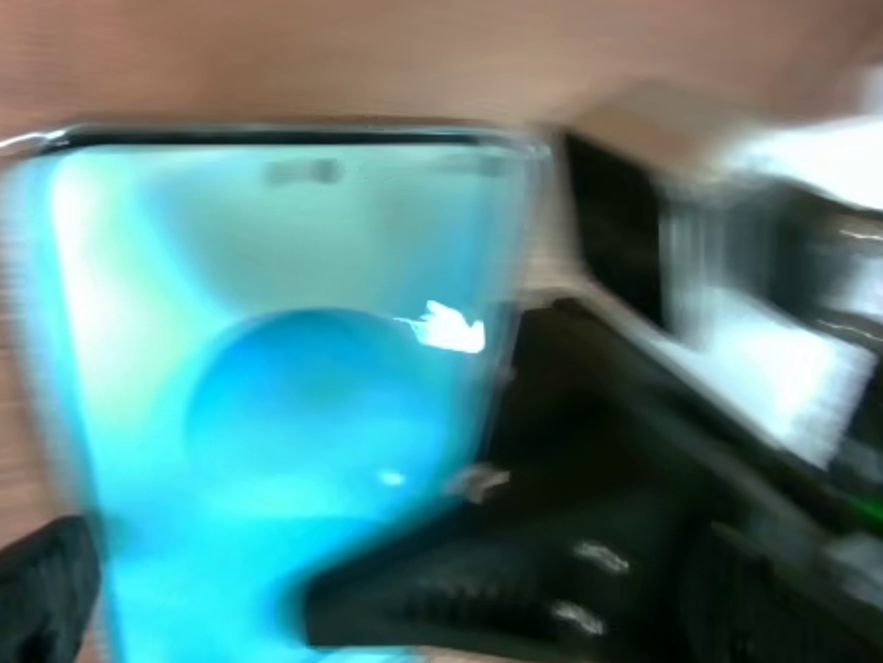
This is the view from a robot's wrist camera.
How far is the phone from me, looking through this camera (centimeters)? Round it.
9

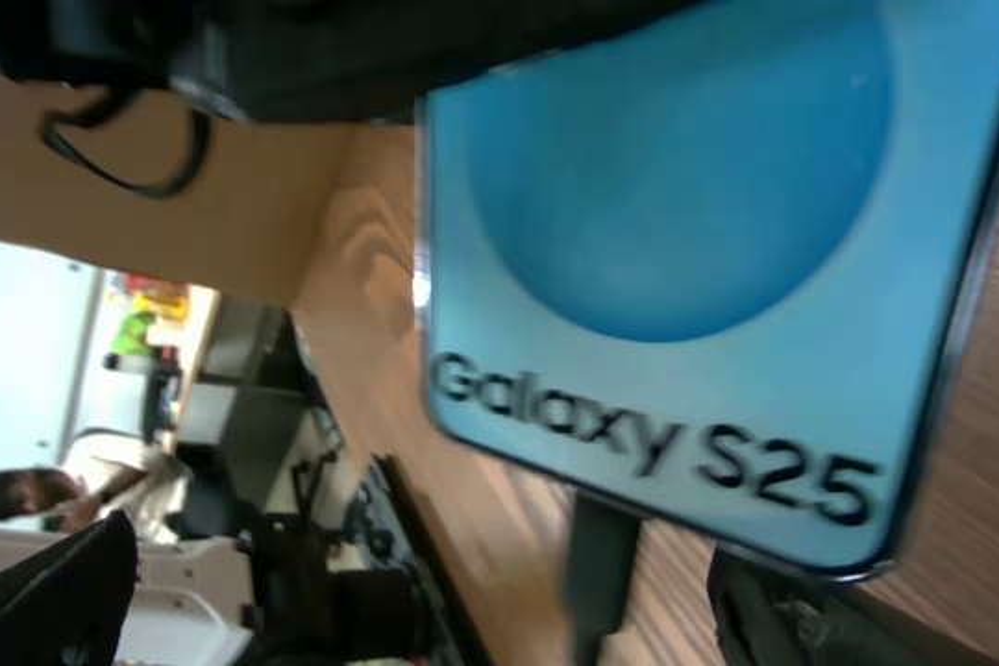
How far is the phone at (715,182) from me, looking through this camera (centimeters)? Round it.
7

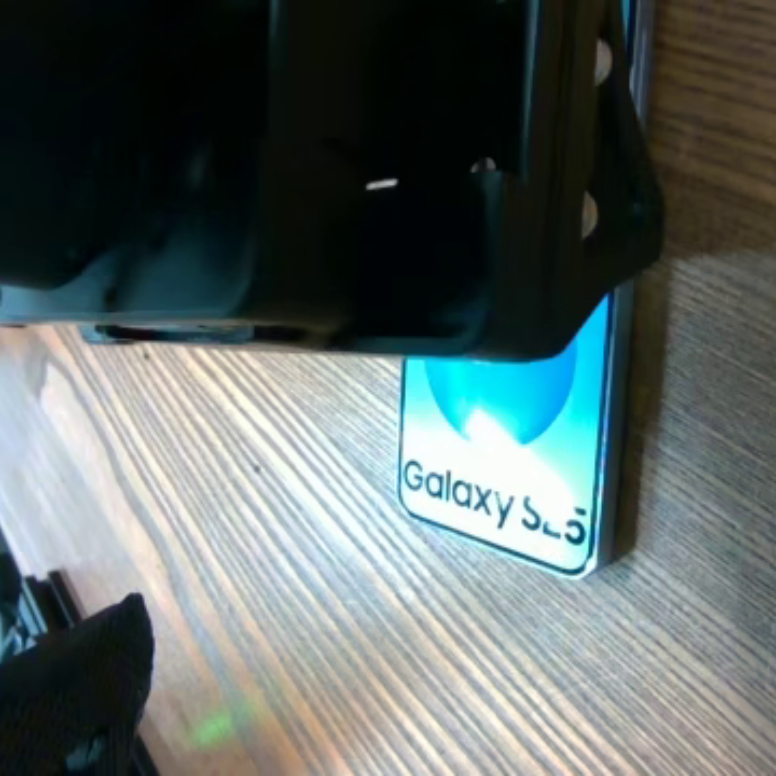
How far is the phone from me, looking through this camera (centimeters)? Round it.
17

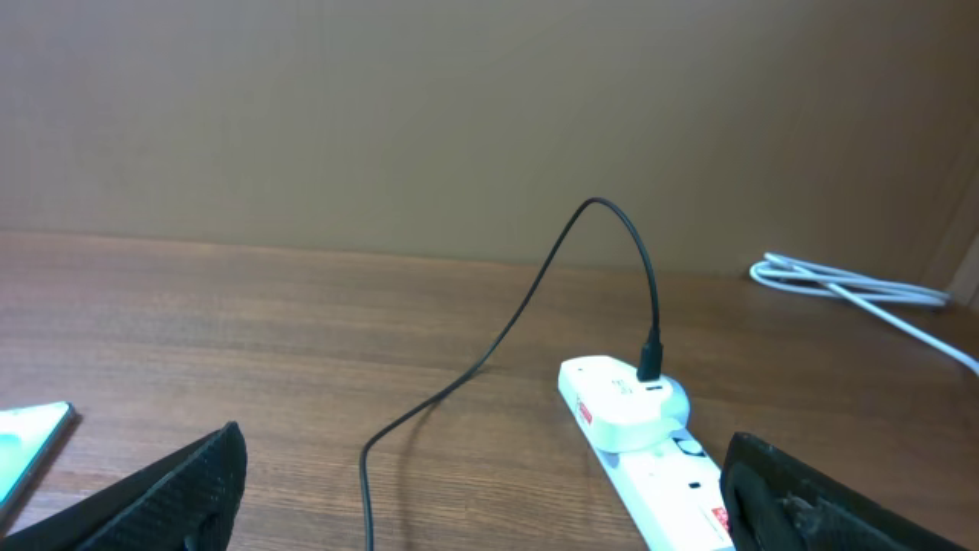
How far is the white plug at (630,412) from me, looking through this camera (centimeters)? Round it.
32

